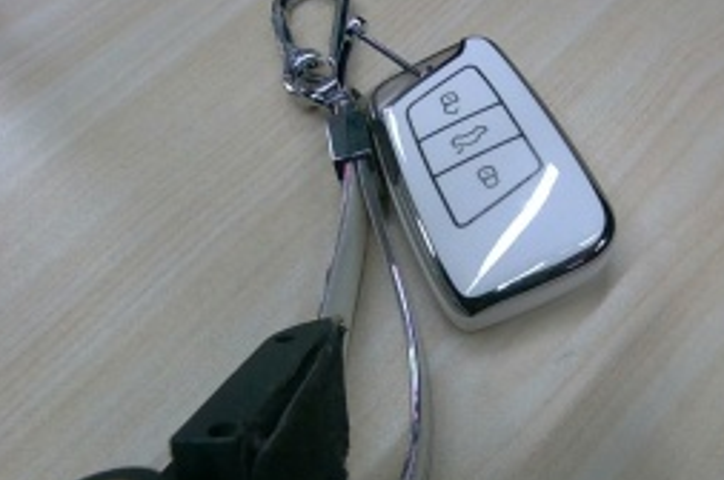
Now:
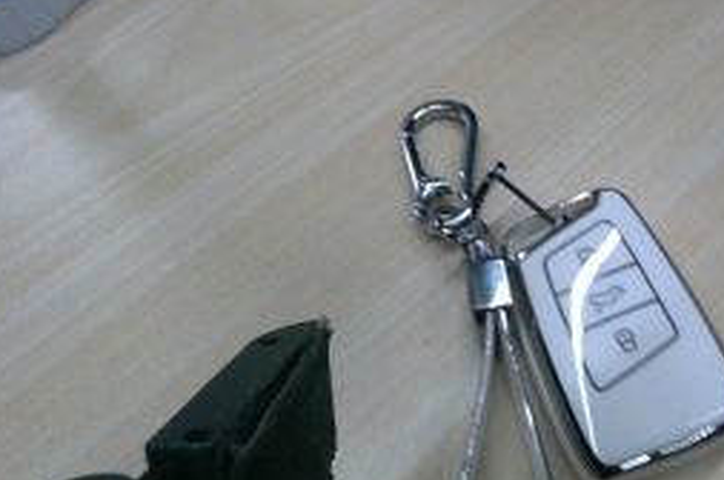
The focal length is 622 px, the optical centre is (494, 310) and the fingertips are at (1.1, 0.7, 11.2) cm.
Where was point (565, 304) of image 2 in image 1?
[427, 148]
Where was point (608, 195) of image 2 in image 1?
[473, 43]
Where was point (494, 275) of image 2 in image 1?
[354, 126]
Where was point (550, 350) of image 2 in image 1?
[412, 192]
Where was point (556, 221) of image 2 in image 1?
[421, 73]
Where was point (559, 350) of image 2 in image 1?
[420, 191]
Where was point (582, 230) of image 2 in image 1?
[446, 76]
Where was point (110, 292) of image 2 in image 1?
out of view
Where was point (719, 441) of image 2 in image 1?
[593, 271]
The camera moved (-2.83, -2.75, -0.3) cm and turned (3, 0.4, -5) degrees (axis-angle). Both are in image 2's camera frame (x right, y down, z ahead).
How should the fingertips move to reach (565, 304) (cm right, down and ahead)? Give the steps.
In image 1: (427, 148)
Lens distortion: small
Without the rotation = (427, 148) rotated by (-3, -0.4, 5) degrees = (436, 177)
Disparity in x = 436 - 565 = -129 px
Pixels from centre = 436 - 494 = -58 px
Depth = (focal length * move right - pixels from centre * move ahead) / disparity = (622 * (-2.83) - (-58) * (-0.3)) / (-129) = (-1760.26 - 17.4) / (-129) = -1777.66 / (-129) = 13.8 cm
Right of the camera = (x - centre x) * depth / focal length = (565 - 494) * 13.8 / 622 = 1.6 cm
Down from the camera = (y - centre y) * depth / focal length = (304 - 310) * 13.8 / 622 = -0.1 cm
Offset = (right, down, depth) - fingertips = (1.6, -0.1, 13.8) - (1.1, 0.7, 11.2) = (0.5, -0.8, 2.6) cm
Between the fingers? no
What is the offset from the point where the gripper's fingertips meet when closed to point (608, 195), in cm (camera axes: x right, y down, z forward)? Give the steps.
In image 1: (473, 43)
Lens distortion: small
Without the rotation = (473, 43) rotated by (-3, -0.4, 5) degrees = (491, 80)
Disparity in x = 491 - 608 = -117 px
Pixels from centre = 491 - 494 = -3 px
Depth = (focal length * move right - pixels from centre * move ahead) / disparity = (622 * (-2.83) - (-3) * (-0.3)) / (-117) = (-1760.26 - 0.9) / (-117) = -1761.16 / (-117) = 15.1 cm
Right of the camera = (x - centre x) * depth / focal length = (608 - 494) * 15.1 / 622 = 2.8 cm
Down from the camera = (y - centre y) * depth / focal length = (195 - 310) * 15.1 / 622 = -2.8 cm
Offset = (right, down, depth) - fingertips = (2.8, -2.8, 15.1) - (1.1, 0.7, 11.2) = (1.7, -3.5, 3.9) cm
Between the fingers? no
